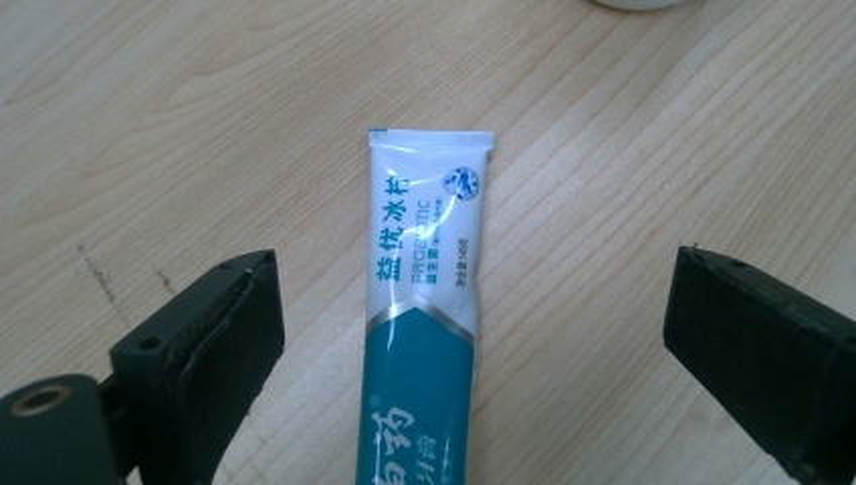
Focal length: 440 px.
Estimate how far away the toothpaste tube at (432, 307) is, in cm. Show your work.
Physical size ≈ 3.6 cm
Endpoints: (367, 305), (478, 310)
Size in the image = sqrt((478 - 367)^2 + (310 - 305)^2) = 111 px
Distance from the camera = focal length * physical size / size in the image = 440 * 3.6 / 111 = 14.3 cm
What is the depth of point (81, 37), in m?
0.20
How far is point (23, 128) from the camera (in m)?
0.19
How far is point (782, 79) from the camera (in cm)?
16.1
